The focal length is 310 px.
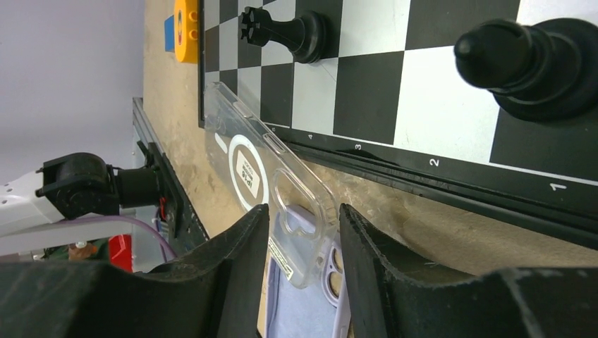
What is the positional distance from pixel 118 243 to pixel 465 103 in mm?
1411

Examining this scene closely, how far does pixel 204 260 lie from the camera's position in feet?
0.264

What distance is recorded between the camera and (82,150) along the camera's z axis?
2.276 ft

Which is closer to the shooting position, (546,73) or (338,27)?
(546,73)

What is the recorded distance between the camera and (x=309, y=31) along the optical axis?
14.0cm

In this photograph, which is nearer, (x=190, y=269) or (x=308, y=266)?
(x=190, y=269)

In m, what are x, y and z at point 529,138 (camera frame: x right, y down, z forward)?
(0.062, -0.010, 0.083)

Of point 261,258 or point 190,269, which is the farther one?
point 261,258

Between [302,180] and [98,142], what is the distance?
0.724 m

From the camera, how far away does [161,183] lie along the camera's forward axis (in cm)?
48.7

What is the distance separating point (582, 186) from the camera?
7.6 cm

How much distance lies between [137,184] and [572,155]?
20.07 inches

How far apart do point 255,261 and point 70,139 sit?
761mm

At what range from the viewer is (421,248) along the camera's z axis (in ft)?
0.449

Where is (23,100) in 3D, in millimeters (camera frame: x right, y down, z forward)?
(-548, -142, 591)

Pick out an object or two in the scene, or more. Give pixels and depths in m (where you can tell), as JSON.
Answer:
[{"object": "flat lilac shell", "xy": [311, 303], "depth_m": 0.203}, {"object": "clear case", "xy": [261, 169]}]

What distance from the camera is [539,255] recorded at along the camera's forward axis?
0.101m

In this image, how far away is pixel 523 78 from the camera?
5.9cm
